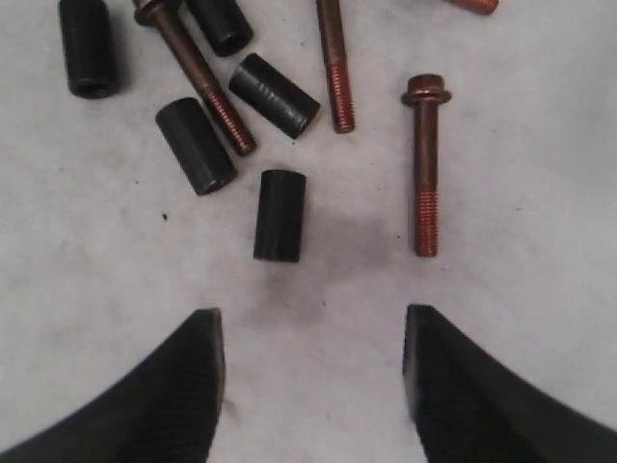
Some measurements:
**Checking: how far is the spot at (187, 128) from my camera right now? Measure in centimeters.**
approx. 18.6 cm

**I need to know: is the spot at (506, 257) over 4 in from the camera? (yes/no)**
yes

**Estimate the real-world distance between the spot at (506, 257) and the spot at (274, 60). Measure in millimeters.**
approx. 134 mm

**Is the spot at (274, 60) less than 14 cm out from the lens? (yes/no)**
no

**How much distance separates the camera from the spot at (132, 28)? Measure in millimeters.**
approx. 203 mm

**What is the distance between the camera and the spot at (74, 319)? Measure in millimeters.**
approx. 181 mm

